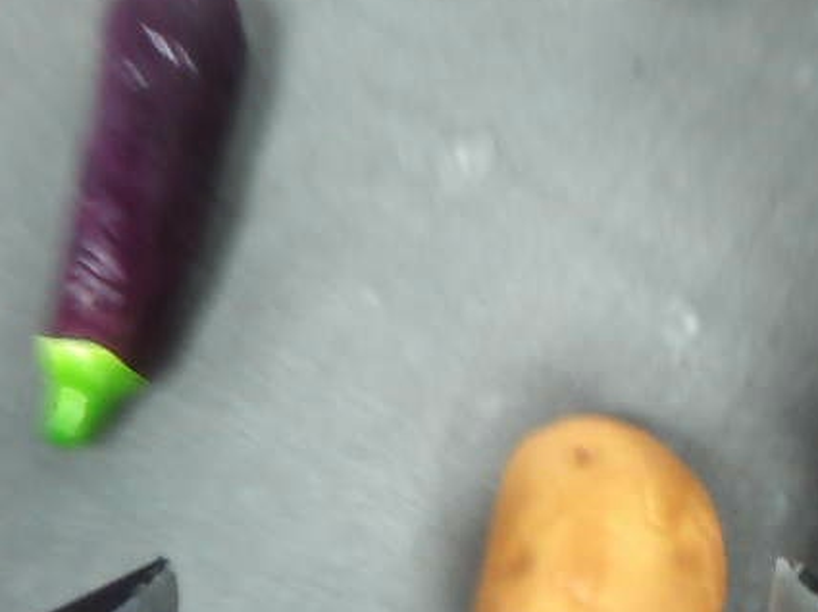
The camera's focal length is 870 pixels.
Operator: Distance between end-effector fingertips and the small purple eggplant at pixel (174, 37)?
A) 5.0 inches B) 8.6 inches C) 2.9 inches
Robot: B
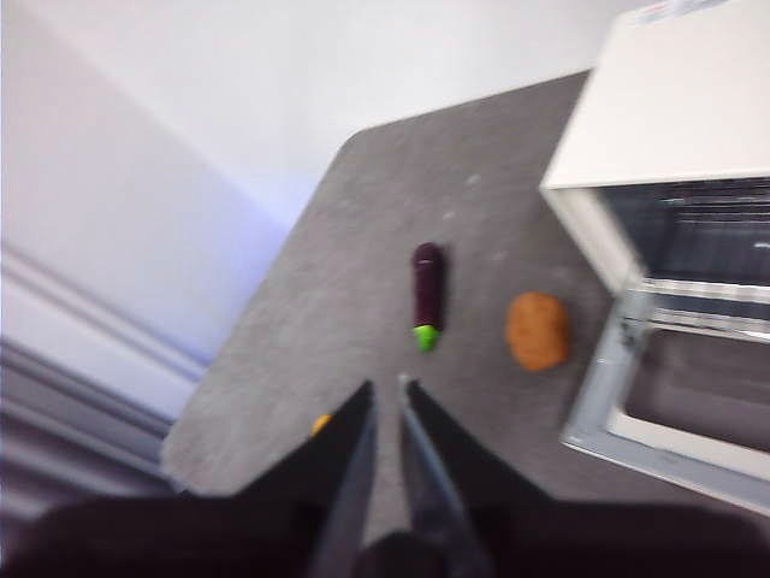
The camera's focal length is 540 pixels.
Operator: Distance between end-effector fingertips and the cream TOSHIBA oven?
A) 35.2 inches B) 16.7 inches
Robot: B
